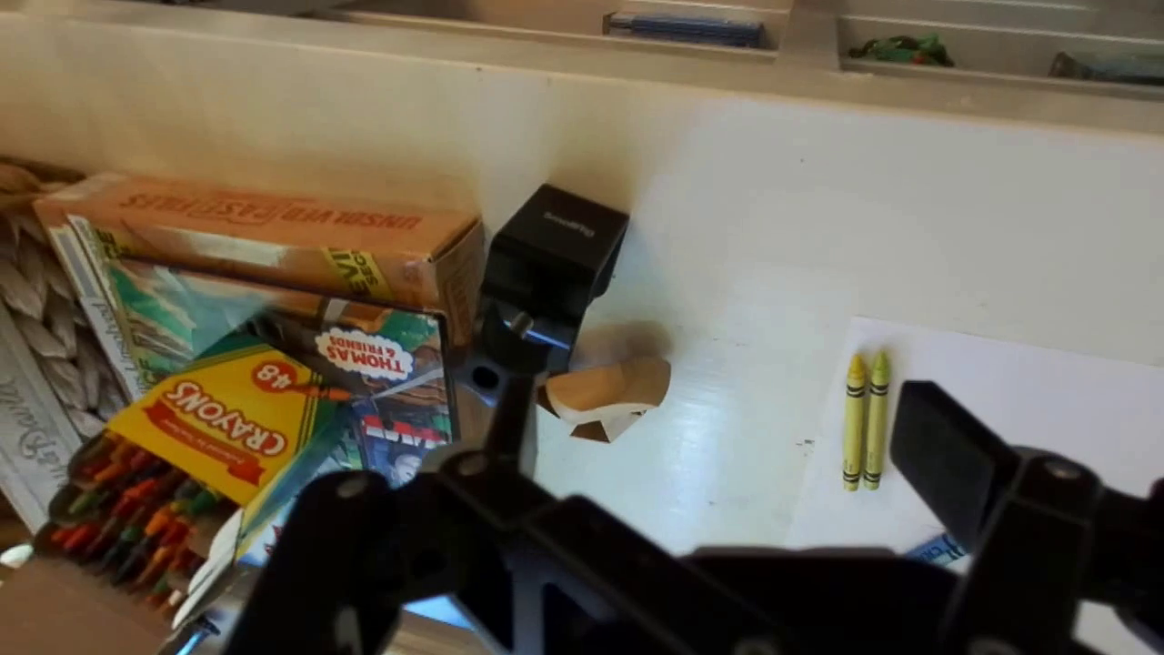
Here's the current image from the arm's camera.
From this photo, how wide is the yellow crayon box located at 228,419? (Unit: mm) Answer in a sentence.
Side to side, the width of the yellow crayon box located at 228,419 is about 81 mm.

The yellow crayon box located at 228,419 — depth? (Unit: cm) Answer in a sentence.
The range from the camera to the yellow crayon box located at 228,419 is 32.4 cm.

